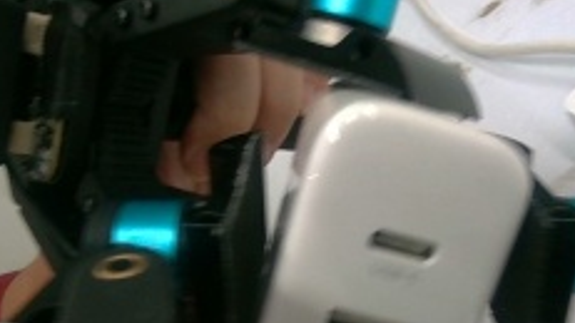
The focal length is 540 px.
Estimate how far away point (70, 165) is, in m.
0.144
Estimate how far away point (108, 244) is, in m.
0.085
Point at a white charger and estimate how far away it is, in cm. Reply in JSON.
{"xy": [406, 197], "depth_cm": 8.4}
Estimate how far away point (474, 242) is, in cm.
8.2
